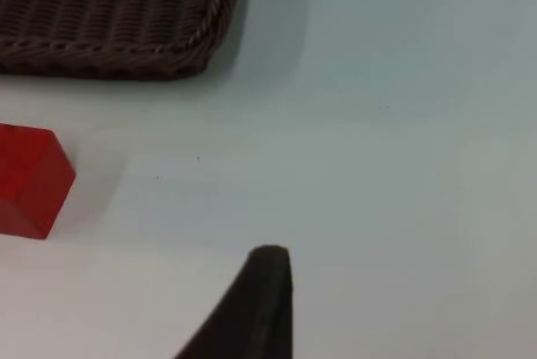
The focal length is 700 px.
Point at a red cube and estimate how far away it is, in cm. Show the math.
Position in the image: (12, 180)
Opposite edges: (4, 234), (19, 127)
Size in the image = sqrt((19 - 4)^2 + (234 - 127)^2) = 108 px
Actual size: about 6.6 cm
Depth = focal length * actual size / size in the image = 700 * 6.6 / 108 = 42.8 cm
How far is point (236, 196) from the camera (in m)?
0.448
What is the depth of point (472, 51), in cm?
52.2
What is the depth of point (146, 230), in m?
0.435
